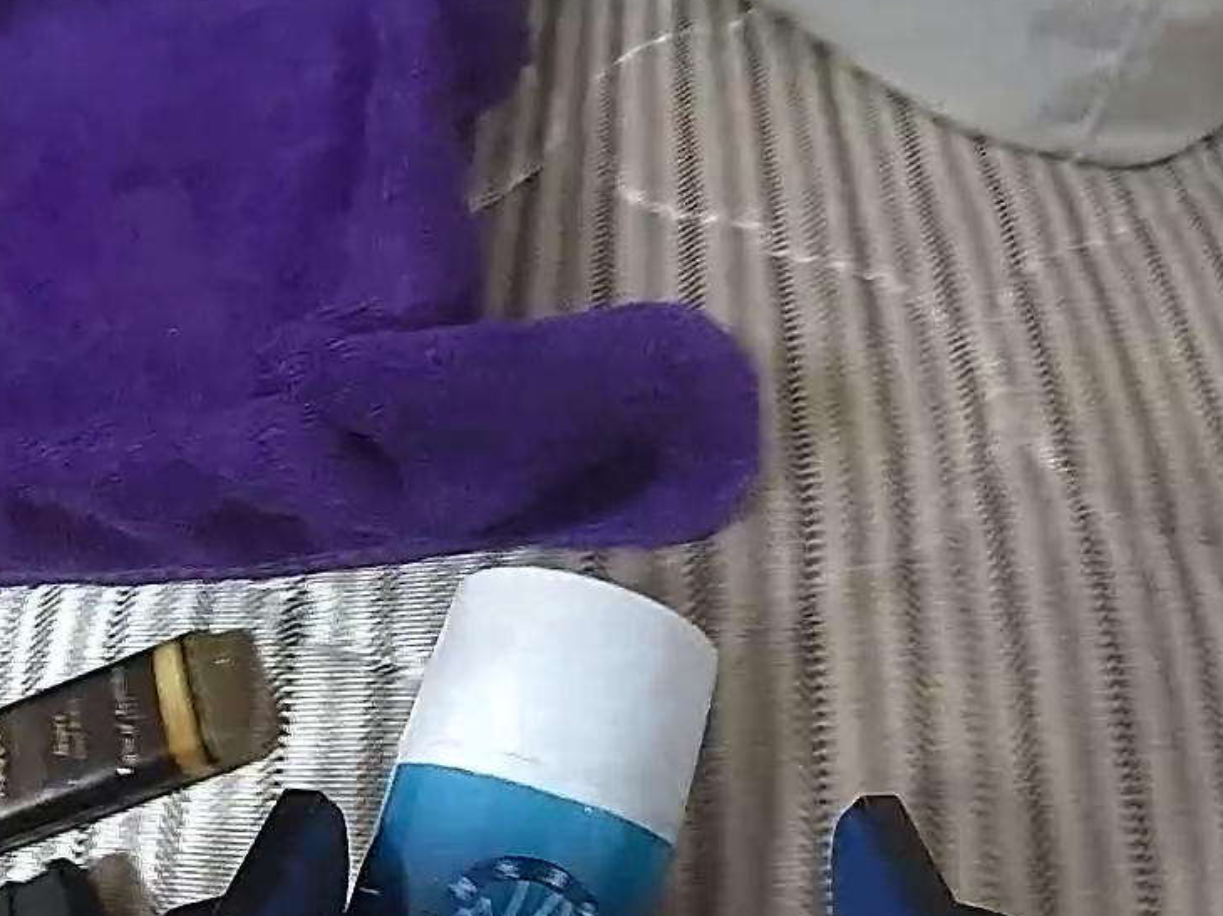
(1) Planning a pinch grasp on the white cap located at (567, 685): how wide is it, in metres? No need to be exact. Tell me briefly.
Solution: Around 0.03m across.
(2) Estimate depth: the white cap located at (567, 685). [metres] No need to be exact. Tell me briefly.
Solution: 0.11m or so.
